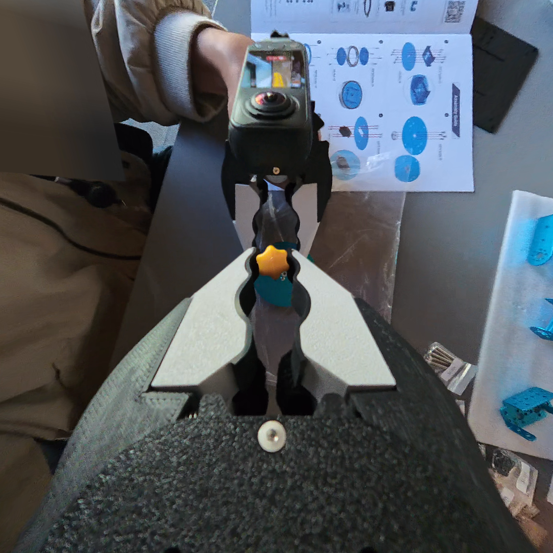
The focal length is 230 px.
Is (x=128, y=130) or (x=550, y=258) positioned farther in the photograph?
(x=128, y=130)

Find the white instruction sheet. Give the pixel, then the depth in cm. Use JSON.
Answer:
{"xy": [388, 98], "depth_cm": 30.3}

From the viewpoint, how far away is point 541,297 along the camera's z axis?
0.285 meters

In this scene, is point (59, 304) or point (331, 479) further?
point (59, 304)

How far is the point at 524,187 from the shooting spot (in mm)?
296

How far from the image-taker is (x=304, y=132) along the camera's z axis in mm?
117

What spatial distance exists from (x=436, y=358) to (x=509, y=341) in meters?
0.091

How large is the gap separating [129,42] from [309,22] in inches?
8.83

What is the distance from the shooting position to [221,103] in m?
0.299

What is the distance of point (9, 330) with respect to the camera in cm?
22.5

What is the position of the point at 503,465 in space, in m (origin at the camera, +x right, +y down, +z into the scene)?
(0.264, 0.219, 0.269)

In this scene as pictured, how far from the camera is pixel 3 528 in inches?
9.70

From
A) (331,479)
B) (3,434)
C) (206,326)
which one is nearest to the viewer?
(331,479)

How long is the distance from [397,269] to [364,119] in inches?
7.84

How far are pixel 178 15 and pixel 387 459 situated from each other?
382 millimetres

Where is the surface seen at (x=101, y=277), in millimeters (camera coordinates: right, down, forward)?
(-231, 2, 305)

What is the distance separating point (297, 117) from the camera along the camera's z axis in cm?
11.8

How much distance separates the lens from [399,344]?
75 millimetres
